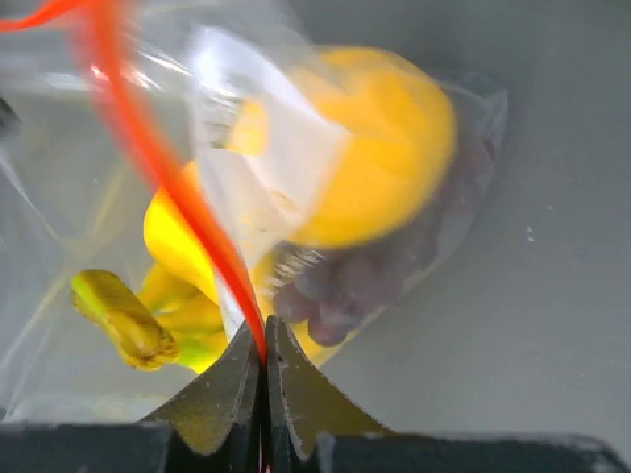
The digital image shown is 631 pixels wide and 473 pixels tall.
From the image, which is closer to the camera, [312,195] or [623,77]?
[312,195]

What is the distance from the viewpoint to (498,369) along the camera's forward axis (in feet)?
0.97

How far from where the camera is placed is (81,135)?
396mm

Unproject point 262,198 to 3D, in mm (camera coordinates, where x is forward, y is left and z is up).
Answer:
(204, 21, 15)

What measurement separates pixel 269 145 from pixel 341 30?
147 mm

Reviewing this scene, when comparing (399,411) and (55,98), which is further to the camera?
(55,98)

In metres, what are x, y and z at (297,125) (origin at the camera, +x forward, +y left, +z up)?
(0.200, 0.007, 0.042)

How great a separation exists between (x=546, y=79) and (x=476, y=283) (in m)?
0.11

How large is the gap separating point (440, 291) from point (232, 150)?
0.526 ft

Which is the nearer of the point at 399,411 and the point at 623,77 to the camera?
the point at 623,77

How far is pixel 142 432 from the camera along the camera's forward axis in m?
0.03

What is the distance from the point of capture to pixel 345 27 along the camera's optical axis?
0.32m

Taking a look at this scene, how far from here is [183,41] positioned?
13.49 inches

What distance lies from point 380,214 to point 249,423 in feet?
0.54

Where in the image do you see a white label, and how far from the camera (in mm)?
(266,146), 203 mm

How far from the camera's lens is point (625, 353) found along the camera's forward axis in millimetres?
274

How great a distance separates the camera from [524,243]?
0.944 feet

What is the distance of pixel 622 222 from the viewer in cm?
27.1

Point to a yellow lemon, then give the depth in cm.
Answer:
(384, 146), 21.7 cm
